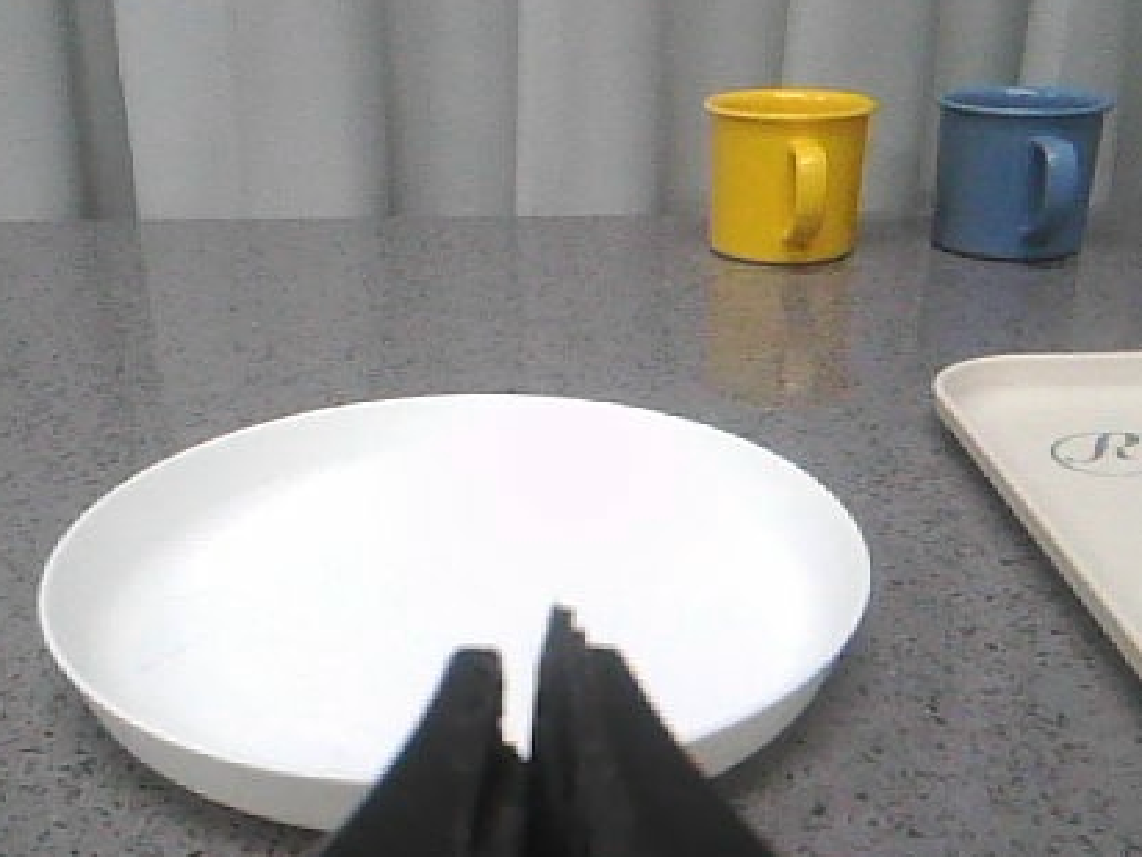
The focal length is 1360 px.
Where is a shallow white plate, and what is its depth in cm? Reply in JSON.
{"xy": [347, 567], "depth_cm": 34.6}
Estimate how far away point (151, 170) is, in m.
0.71
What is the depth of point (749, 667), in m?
0.30
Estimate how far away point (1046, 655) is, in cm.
30.4
